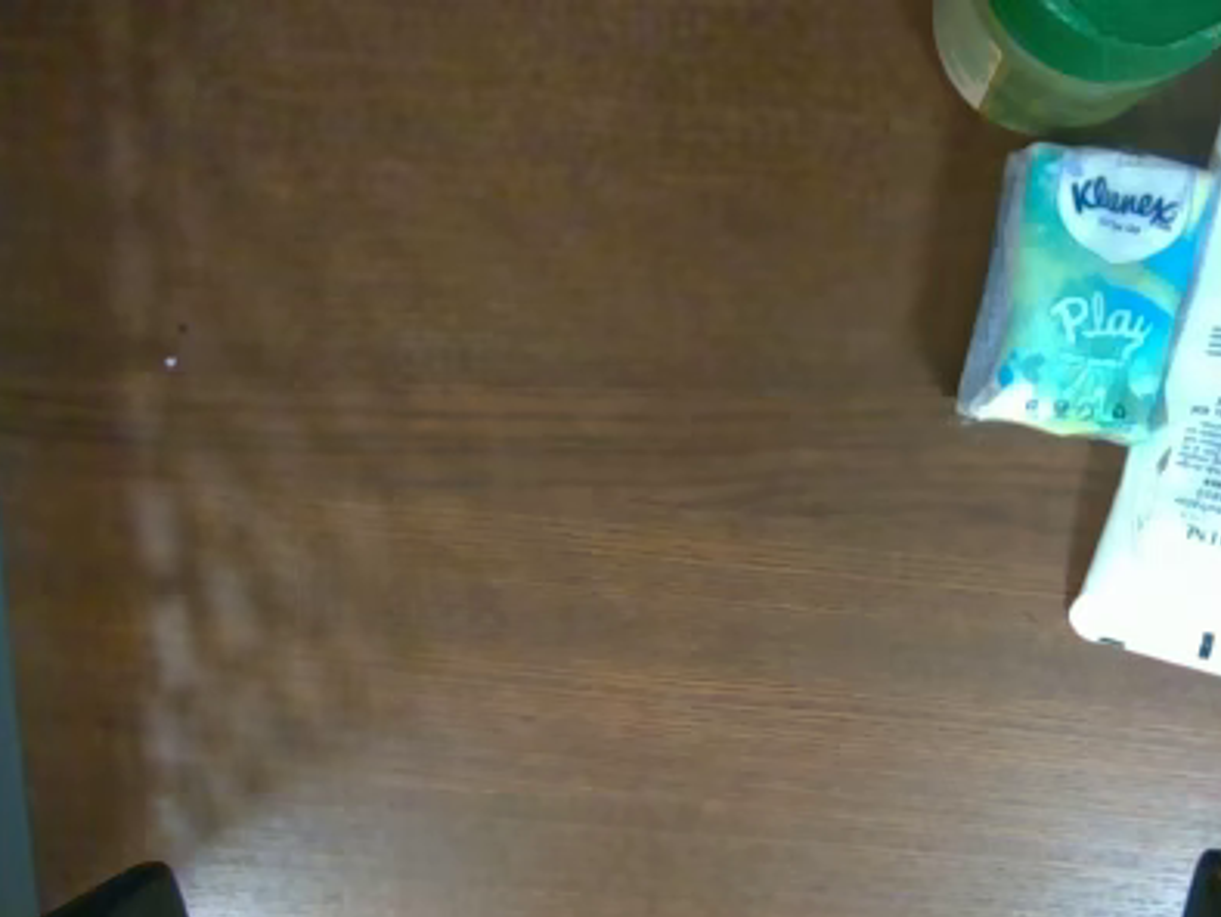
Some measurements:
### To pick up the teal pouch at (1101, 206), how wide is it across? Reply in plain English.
To grasp the teal pouch at (1101, 206), the gripper must open about 4.9 cm.

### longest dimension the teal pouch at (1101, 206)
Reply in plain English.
Measured along its longest side, the teal pouch at (1101, 206) is about 7.3 cm.

